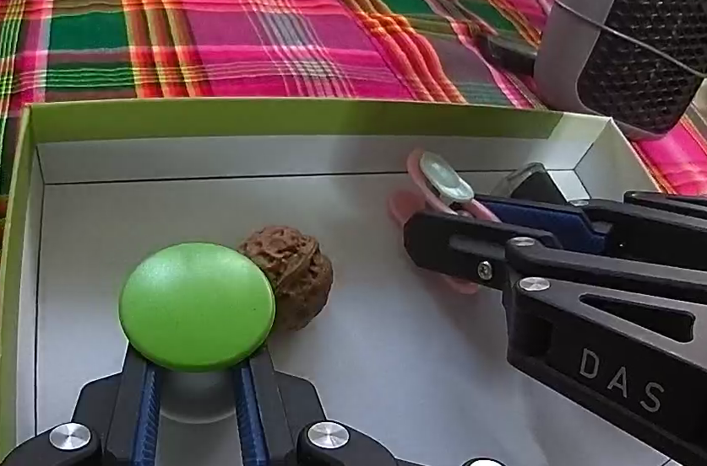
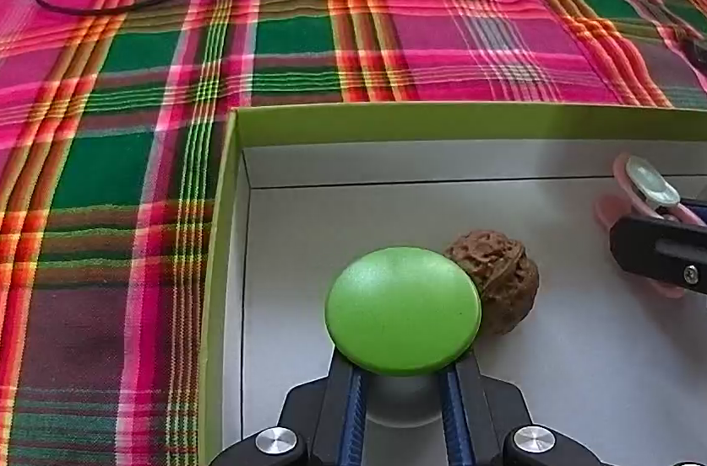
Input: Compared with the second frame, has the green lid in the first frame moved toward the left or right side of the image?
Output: Left.
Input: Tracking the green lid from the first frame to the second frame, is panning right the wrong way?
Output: No.
